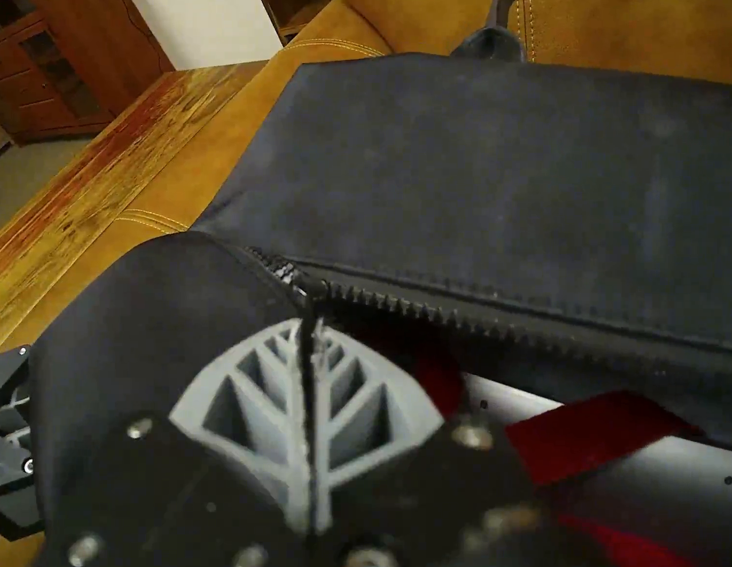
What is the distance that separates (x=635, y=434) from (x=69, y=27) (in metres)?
2.466

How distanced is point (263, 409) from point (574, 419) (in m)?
0.142

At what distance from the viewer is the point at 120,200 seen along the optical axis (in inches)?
33.59

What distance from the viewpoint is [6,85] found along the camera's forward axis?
2.390 metres

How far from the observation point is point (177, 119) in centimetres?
101.7

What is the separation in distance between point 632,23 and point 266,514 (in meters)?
0.408

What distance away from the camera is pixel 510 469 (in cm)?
7.4

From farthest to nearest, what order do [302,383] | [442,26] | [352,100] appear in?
[442,26], [352,100], [302,383]

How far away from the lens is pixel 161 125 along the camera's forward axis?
1.025 meters

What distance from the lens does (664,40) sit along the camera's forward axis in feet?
1.060

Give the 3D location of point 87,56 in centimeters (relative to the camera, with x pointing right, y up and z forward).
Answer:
(-130.1, 104.7, 191.0)

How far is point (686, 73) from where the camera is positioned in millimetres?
328

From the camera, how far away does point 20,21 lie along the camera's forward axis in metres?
1.853

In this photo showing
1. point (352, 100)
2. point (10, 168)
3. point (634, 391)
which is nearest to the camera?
point (352, 100)

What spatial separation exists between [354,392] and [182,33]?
97.80 inches

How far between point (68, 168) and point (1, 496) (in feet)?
3.781

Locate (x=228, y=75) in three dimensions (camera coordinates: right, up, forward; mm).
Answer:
(-337, 513, 1091)

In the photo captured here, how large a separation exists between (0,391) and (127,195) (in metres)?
0.800

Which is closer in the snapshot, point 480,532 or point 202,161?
point 480,532

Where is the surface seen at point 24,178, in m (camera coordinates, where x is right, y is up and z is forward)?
(-2.090, 0.596, 2.534)

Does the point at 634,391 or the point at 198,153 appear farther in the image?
the point at 198,153

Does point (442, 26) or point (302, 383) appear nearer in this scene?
point (302, 383)

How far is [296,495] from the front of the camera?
2.76 inches
